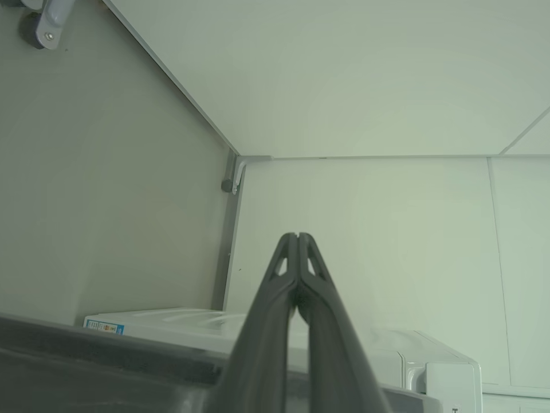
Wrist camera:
Relative to the camera, the spot at pixel [84, 47] sits at a depth of 65 centimetres.
Relative to the camera, the spot at pixel [470, 112] sits at a depth of 80 centimetres.
Relative to the camera, the spot at pixel [314, 98] sits at a depth of 84 centimetres.
Relative to the camera, the spot at pixel [514, 358] sits at a depth of 83 centimetres.
Relative to the camera, the spot at pixel [356, 190] sits at a depth of 114 centimetres.
Relative to the camera, the spot at pixel [346, 135] sits at a depth of 101 centimetres.
From the lens, the spot at pixel [297, 162] is about 126 centimetres away.
